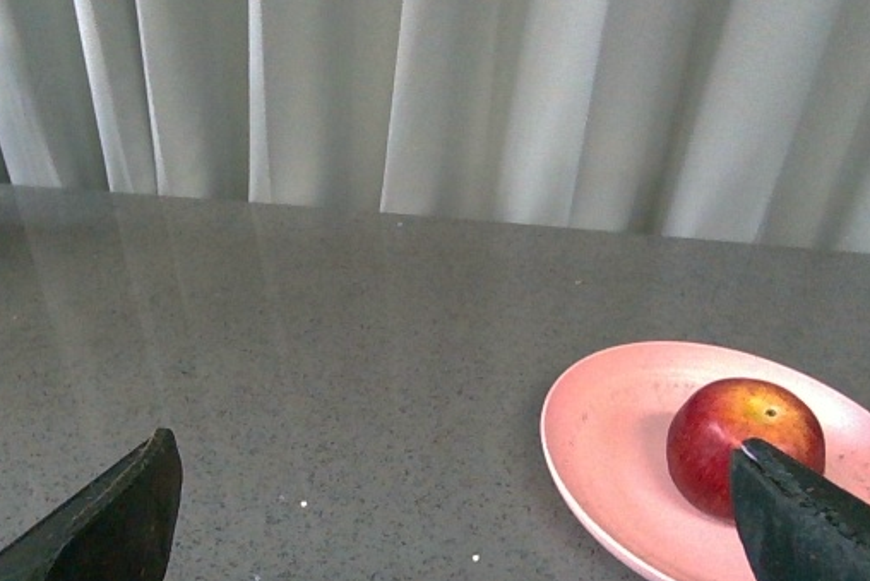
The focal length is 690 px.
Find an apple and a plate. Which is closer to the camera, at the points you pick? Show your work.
Apple: pixel (726, 412), depth ≈ 37.2 cm
Plate: pixel (610, 408), depth ≈ 47.2 cm
Compare the depths: 37.2 < 47.2
Closer: apple
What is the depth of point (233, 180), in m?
0.799
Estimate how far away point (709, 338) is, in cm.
55.8
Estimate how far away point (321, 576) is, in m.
0.360
